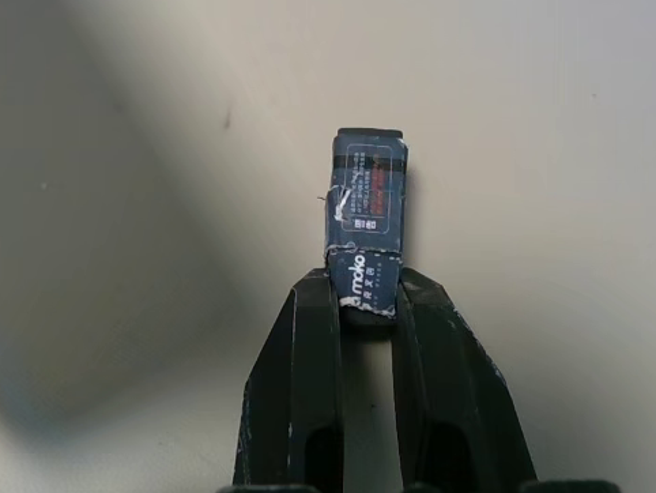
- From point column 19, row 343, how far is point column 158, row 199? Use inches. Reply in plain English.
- The Euclidean distance from point column 19, row 343 to point column 158, row 199 measures 1.6 in.
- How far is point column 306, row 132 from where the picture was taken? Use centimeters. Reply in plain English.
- The z-distance from the camera to point column 306, row 132 is 12.7 cm.
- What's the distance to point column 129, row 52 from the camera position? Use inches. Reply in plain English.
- The distance from the camera to point column 129, row 52 is 5.1 in.
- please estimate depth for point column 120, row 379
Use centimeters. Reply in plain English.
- From the viewpoint of this photo, point column 120, row 379 is 10.5 cm away.
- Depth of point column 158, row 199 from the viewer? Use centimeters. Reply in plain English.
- Point column 158, row 199 lies at roughly 11.8 cm from the camera.
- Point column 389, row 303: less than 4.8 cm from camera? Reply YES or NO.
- NO.
